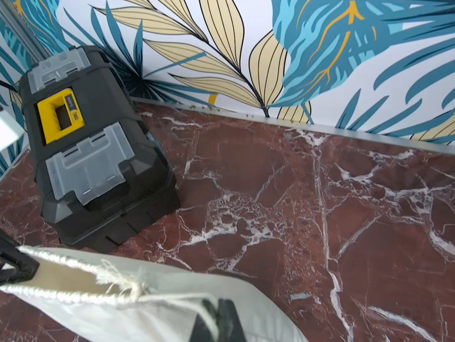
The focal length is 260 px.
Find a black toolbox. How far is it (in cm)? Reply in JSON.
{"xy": [104, 175], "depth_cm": 39.0}
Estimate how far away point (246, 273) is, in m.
0.464
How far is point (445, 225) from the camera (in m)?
0.461
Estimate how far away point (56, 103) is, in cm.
51.0
